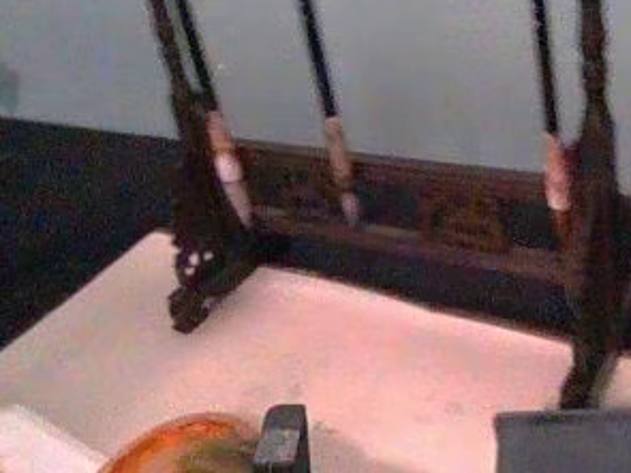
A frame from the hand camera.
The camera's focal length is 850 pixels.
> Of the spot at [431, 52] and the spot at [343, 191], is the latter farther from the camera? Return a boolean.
False
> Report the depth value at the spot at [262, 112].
The picture puts the spot at [262, 112] at a depth of 0.724 meters.
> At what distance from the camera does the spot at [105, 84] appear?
The distance from the camera to the spot at [105, 84] is 0.842 meters.
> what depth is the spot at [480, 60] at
The distance from the camera to the spot at [480, 60] comes out to 0.565 meters.
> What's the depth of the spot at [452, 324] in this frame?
The spot at [452, 324] lies at roughly 0.482 meters from the camera.
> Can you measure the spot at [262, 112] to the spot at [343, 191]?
As the crow flies, the spot at [262, 112] to the spot at [343, 191] is 0.291 meters.
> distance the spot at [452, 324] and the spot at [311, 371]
The spot at [452, 324] and the spot at [311, 371] sit about 0.083 meters from each other.
